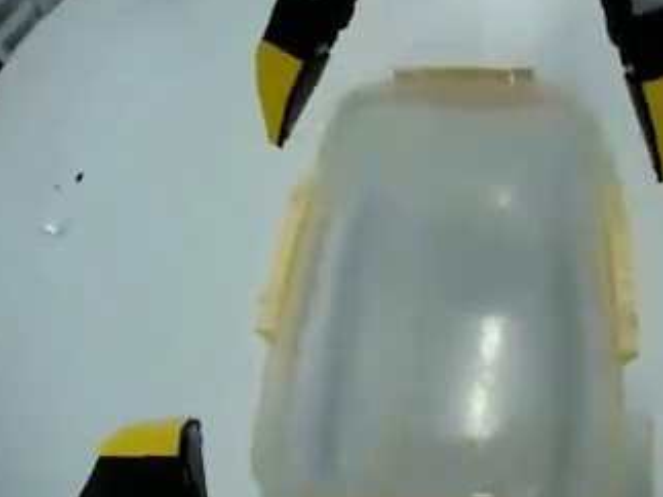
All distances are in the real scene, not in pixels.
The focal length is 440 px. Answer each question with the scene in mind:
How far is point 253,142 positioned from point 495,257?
0.578 ft

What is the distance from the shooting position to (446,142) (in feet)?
0.799

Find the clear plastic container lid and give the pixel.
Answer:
[477, 321]

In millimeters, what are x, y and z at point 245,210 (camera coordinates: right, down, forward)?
(-53, -22, 261)

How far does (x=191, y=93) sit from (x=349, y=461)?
0.989 feet

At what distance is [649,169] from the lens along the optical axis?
19.6cm

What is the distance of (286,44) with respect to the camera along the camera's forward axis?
14.8 cm

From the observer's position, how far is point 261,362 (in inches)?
8.41

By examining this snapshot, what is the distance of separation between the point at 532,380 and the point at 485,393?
0.071 ft

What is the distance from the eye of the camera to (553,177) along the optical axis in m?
0.213

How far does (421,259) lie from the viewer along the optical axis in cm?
21.3

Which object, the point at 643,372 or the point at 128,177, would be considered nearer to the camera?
the point at 643,372

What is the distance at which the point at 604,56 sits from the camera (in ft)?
0.802

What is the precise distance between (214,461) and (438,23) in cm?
33.2

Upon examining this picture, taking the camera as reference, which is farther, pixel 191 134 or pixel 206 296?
pixel 191 134

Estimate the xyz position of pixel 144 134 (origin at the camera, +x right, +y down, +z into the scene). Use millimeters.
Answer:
(-162, -89, 334)

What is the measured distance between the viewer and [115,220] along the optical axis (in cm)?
29.5

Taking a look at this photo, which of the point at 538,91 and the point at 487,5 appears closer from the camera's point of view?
the point at 538,91
